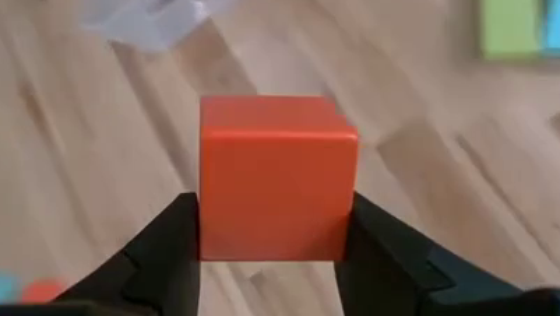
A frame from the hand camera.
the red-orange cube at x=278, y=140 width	2.9 centimetres
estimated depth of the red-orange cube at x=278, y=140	8.4 centimetres
